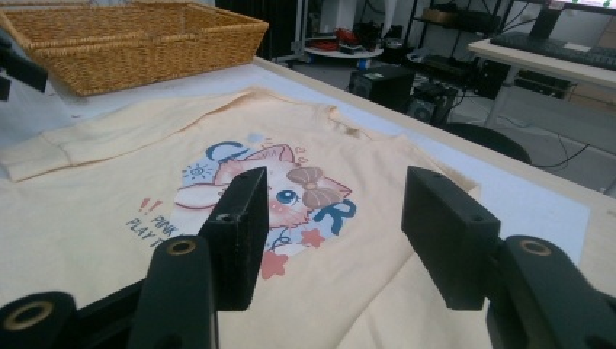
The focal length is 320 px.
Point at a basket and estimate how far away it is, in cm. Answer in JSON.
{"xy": [121, 47], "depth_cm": 46.7}
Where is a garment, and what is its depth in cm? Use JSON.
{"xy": [121, 178], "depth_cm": 33.3}
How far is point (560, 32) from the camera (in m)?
1.444
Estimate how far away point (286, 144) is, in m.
0.420
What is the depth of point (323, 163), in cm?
39.0
